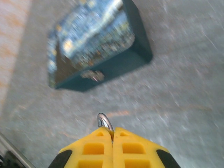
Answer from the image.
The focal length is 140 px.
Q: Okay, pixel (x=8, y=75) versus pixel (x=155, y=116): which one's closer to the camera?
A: pixel (x=155, y=116)
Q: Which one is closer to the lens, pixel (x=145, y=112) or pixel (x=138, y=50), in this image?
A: pixel (x=138, y=50)
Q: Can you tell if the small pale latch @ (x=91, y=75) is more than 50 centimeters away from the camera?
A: Nope
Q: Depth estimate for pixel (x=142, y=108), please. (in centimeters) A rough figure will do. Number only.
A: 21
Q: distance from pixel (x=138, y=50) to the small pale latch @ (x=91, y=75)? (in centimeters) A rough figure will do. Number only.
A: 8
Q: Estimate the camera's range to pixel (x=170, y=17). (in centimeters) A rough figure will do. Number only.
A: 21
